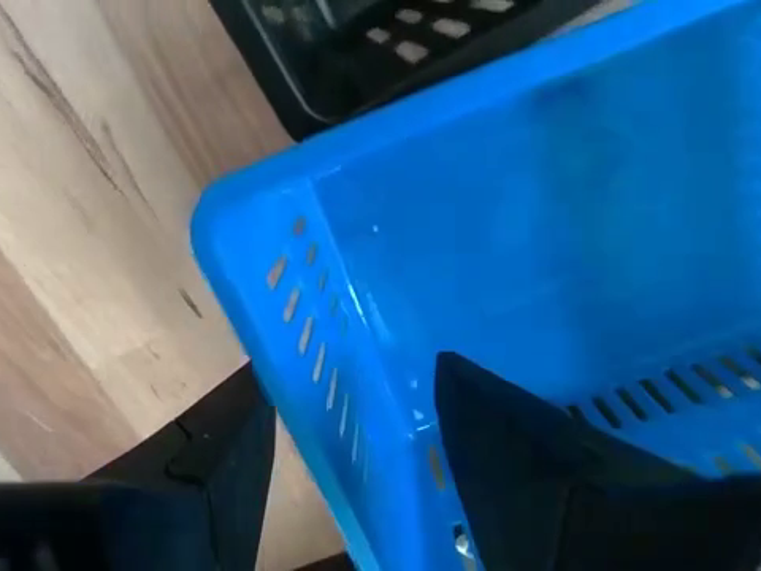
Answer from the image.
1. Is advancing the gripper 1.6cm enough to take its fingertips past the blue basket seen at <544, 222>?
No.
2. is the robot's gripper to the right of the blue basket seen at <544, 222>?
No.
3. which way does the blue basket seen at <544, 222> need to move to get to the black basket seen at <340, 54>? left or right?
Left.
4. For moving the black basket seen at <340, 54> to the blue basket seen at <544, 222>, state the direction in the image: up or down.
Down.
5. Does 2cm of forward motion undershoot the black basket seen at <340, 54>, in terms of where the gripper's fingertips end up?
Yes.
